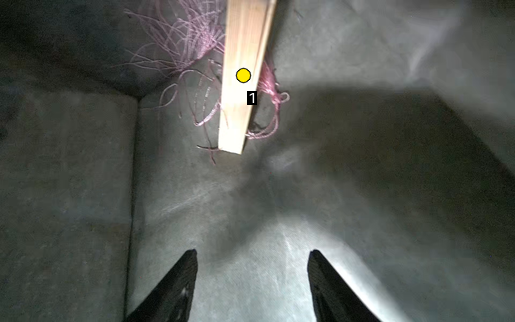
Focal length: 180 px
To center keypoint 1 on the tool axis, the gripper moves 9 mm to the left and 79 mm up.
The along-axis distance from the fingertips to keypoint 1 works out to 84 mm.
